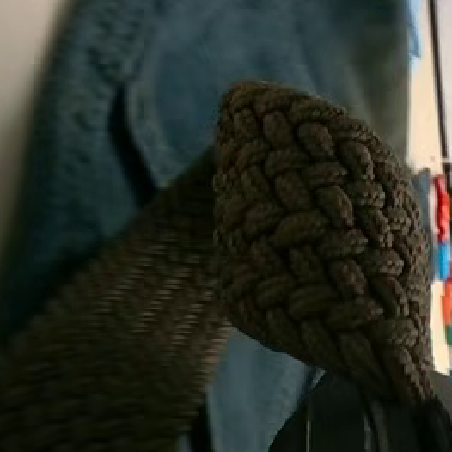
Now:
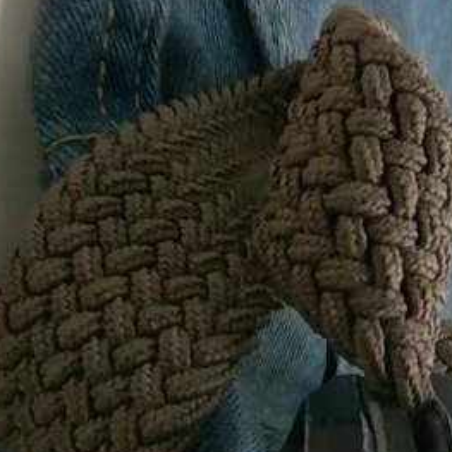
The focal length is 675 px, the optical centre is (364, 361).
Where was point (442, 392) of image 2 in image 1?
on the gripper
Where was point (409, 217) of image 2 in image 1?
moved
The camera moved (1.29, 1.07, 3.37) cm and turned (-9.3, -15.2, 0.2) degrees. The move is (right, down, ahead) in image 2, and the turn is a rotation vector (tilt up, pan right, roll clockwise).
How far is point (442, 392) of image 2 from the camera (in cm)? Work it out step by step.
Same point in image 1: it moves with the camera, so can't triangulate
Depth by eye ≈ 8.1 cm
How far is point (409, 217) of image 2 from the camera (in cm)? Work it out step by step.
Same point in image 1: it moved, so can't triangulate
Depth by eye ≈ 8.1 cm
